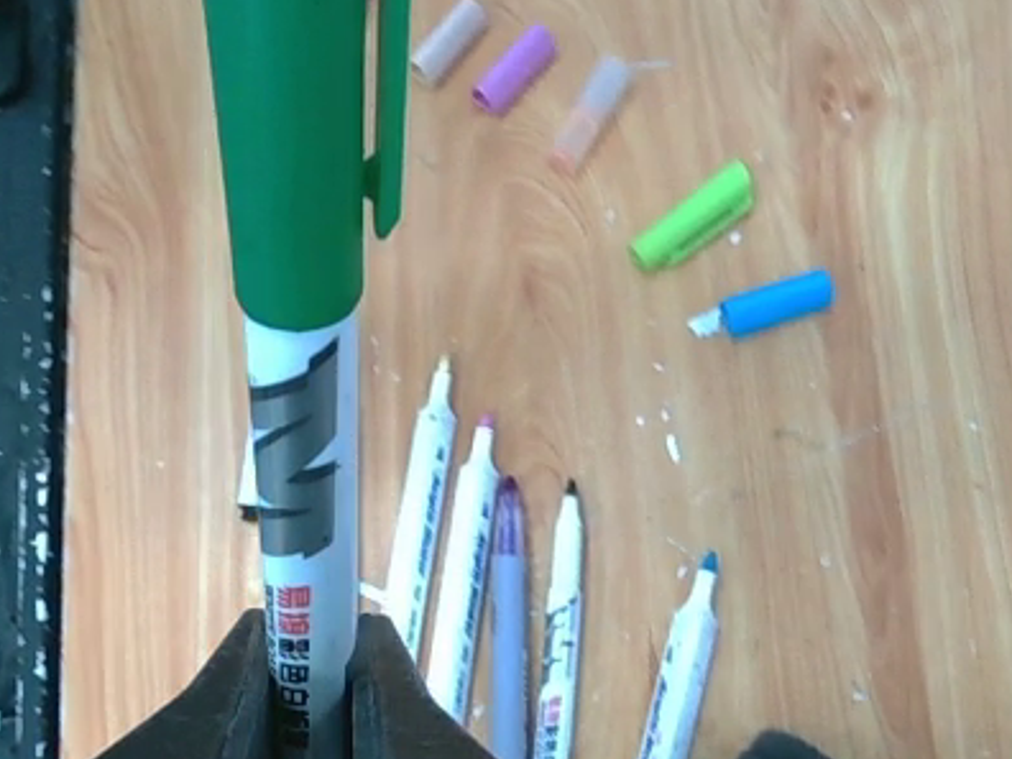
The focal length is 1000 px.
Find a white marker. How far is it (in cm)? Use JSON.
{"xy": [476, 484], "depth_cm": 31.2}
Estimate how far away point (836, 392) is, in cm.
29.6
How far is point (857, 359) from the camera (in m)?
0.296
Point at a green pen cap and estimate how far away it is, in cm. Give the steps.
Position in the image: (724, 198)
Edges: (641, 266), (753, 177)
Apparent size = √((753 - 641)² + (266 - 177)²) = 143 px
True size ≈ 4.2 cm
Depth = focal length × true size / apparent size = 1000 × 4.2 / 143 = 29.4 cm
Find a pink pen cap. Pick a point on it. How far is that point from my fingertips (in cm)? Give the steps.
Where the fingertips would meet: pixel (319, 641), depth ≈ 14.9 cm
Pink pen cap: pixel (532, 49), depth ≈ 33.3 cm
Ahead = object depth - fingertip depth = 33.3 - 14.9 = 18.4 cm
Right of the fingertips ≈ 6.4 cm
Down from the fingertips ≈ -17.5 cm
Total distance = √(ahead² + right² + down²) = √(18.4² + 6.4² + (-17.5)²) = 26.2 cm
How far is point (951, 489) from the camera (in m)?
0.283
